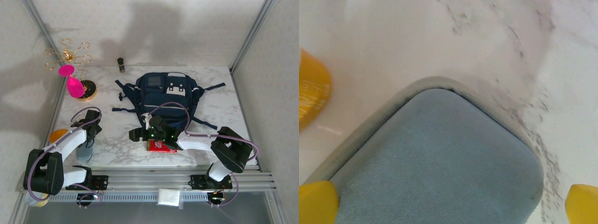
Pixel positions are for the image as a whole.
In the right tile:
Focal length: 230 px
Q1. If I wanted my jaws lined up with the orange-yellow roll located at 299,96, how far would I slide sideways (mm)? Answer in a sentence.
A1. My estimate is 72mm to the left.

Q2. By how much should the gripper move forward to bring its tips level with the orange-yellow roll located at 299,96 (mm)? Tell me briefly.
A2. Approximately 28mm.

